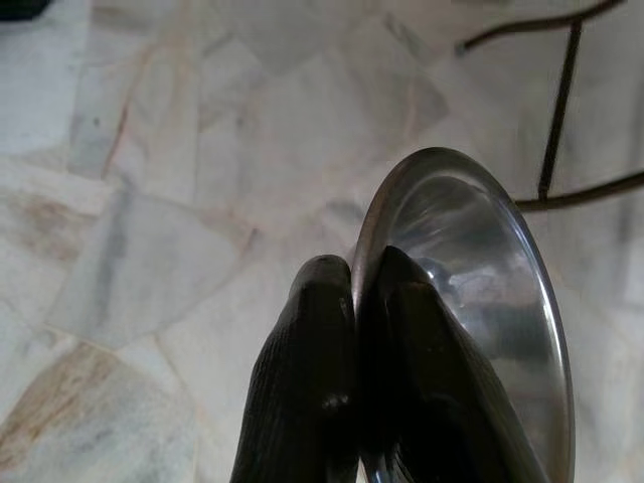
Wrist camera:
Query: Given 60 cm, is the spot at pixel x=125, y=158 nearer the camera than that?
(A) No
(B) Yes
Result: (A)
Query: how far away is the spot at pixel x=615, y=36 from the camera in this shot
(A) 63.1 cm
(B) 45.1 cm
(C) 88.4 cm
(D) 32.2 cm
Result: (C)
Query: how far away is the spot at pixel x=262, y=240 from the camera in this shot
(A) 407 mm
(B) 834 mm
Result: (B)
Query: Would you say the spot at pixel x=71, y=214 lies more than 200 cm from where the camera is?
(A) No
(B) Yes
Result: (A)
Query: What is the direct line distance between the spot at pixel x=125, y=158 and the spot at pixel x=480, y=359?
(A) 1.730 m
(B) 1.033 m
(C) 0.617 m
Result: (B)
